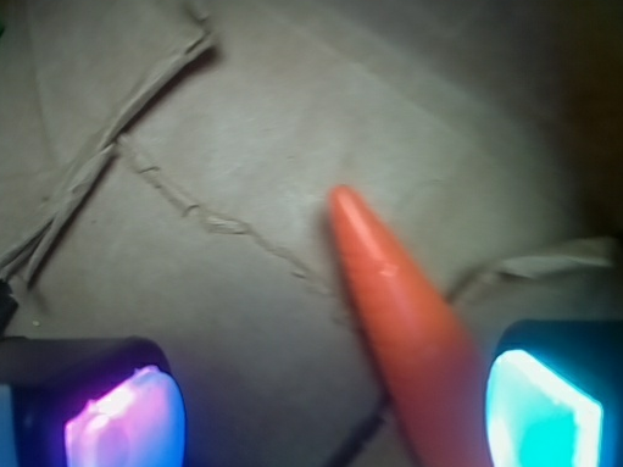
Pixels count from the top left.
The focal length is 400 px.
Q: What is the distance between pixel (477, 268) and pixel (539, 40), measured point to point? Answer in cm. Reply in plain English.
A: The distance of pixel (477, 268) from pixel (539, 40) is about 7 centimetres.
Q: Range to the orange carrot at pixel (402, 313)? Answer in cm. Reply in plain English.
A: The depth at the orange carrot at pixel (402, 313) is 10 centimetres.
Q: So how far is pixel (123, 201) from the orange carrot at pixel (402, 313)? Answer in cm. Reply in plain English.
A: Between pixel (123, 201) and the orange carrot at pixel (402, 313), the distance is 8 centimetres.
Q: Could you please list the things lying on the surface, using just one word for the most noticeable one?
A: Carrot
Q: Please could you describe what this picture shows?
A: An orange, carrot-like object lies on a pale, creased surface with twisted paper-like strands, while two dark gripper tips glowing pink-blue and cyan show at the bottom corners.
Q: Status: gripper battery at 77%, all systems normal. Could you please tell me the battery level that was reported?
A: 77%
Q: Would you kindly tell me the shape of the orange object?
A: Long and tapered
